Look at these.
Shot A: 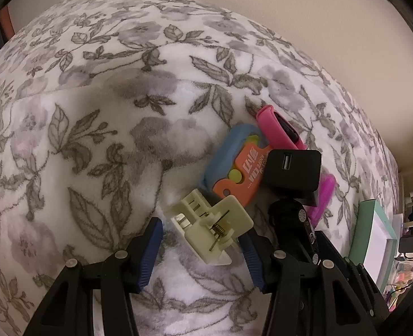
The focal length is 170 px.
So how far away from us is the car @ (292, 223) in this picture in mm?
Estimated at 114 mm.
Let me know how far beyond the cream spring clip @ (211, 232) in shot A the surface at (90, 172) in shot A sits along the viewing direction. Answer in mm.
29 mm, approximately.
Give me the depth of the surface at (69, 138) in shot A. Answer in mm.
I'd say 115 mm.
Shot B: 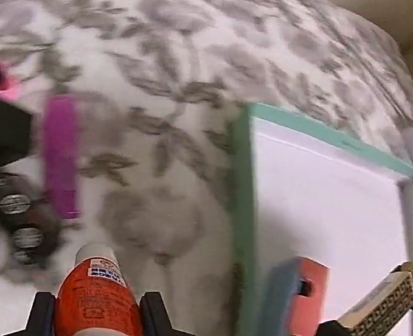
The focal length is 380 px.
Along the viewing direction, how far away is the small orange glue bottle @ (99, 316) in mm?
Roughly 90 mm from the viewpoint.
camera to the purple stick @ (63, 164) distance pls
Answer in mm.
Looks like 204 mm.
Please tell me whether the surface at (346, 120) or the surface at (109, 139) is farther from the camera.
That's the surface at (346, 120).
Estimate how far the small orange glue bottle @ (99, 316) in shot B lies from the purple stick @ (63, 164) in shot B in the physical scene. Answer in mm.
Around 133 mm, point to point.
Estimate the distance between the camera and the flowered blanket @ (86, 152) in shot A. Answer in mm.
117 mm from the camera.
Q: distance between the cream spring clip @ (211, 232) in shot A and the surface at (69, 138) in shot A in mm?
Roughly 139 mm in a straight line.
